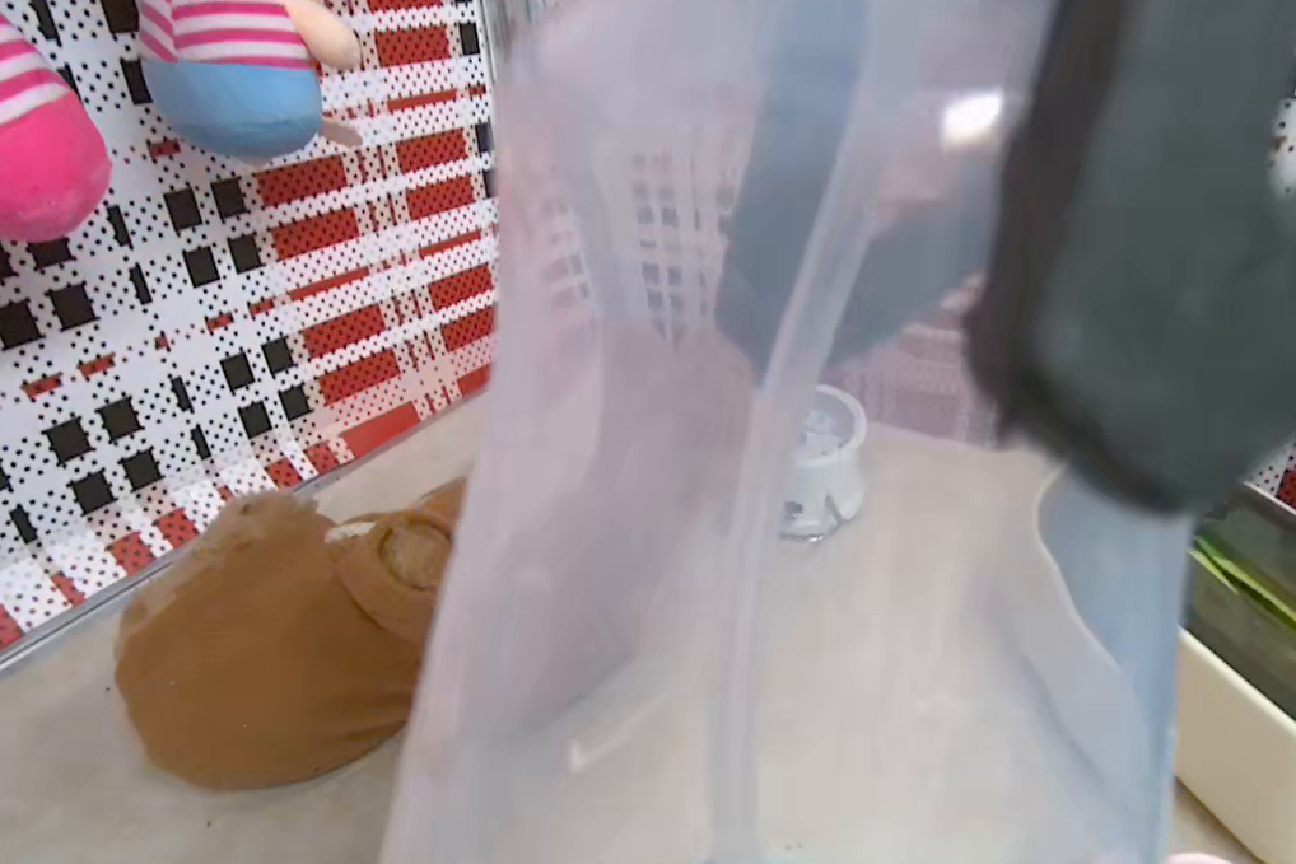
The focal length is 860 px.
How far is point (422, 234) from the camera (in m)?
0.696
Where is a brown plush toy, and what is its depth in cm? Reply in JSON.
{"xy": [275, 634], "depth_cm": 34.9}
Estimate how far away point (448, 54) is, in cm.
67.4
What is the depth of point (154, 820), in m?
0.373
